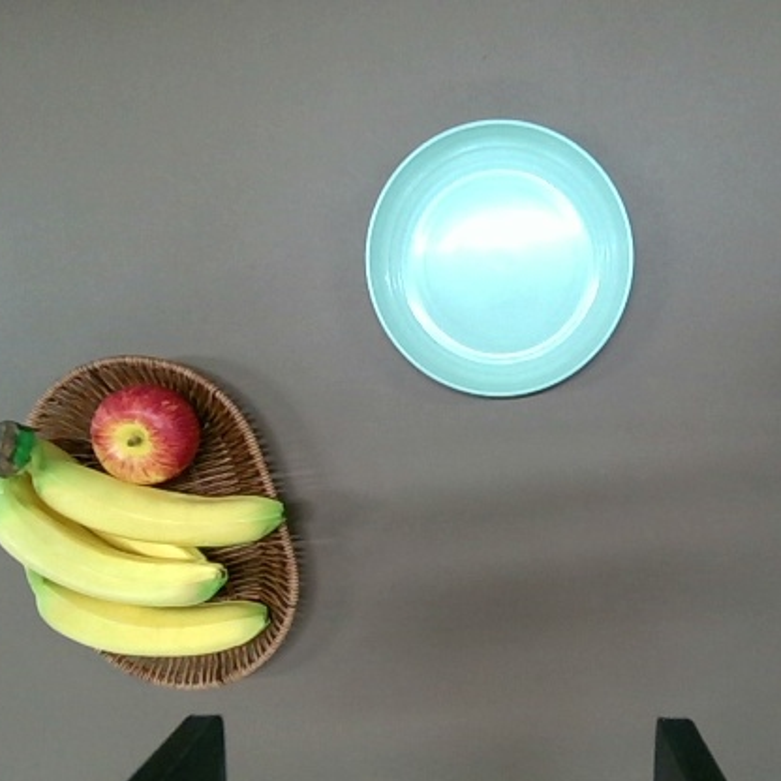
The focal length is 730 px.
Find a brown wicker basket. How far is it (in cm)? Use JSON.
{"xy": [229, 464], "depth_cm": 58.1}
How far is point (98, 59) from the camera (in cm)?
54.3
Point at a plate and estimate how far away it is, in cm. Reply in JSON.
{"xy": [502, 235], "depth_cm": 54.6}
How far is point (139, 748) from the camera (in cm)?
65.0
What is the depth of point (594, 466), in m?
0.578
